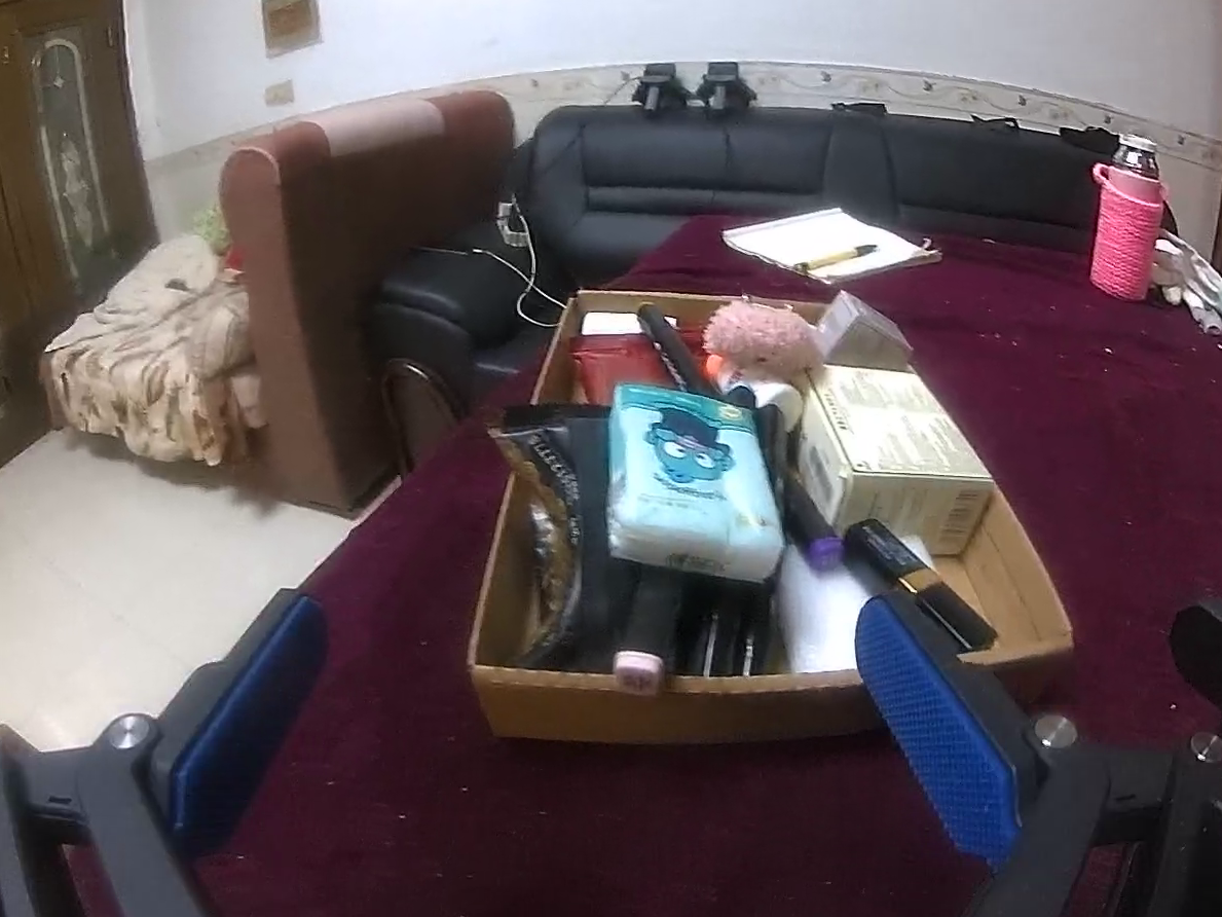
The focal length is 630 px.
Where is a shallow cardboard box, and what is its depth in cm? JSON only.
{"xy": [676, 699], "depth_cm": 17.1}
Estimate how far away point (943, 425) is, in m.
0.268
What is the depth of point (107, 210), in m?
2.243
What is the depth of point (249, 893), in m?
0.137
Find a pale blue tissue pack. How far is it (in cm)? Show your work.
Location: (687, 484)
Opposite edges: (608, 469), (776, 497)
Size in pixels = √((776 − 608)² + (497 − 469)²) = 170 px
Real size ≈ 5.8 cm
Distance from the camera = focal length × real size / size in pixels = 630 × 5.8 / 170 = 21.5 cm
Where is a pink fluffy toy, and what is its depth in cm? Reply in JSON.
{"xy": [765, 338], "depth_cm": 28.9}
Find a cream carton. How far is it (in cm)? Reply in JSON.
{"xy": [891, 450], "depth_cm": 24.7}
